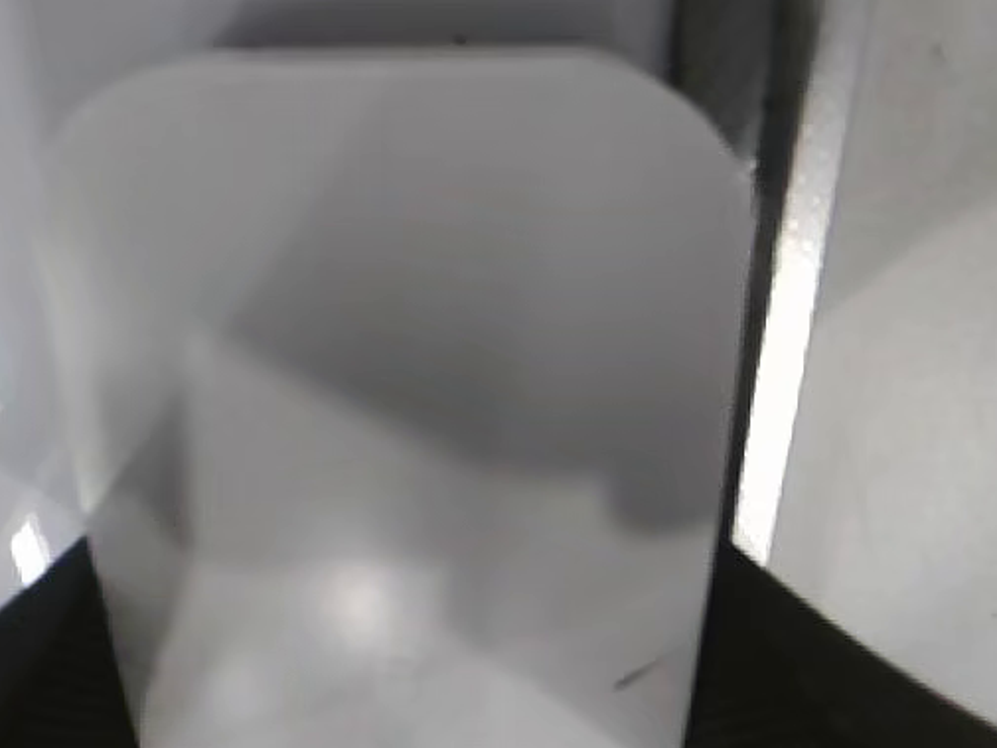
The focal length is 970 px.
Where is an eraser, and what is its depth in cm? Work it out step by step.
Position in the image: (403, 291)
Edge pixels: (123, 464), (723, 464)
Size in the image = 723 - 123 = 600 px
Actual size: about 5.5 cm
Depth = focal length * actual size / size in the image = 970 * 5.5 / 600 = 8.9 cm
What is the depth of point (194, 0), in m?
0.102
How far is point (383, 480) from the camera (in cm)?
8.9
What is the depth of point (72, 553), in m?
0.105
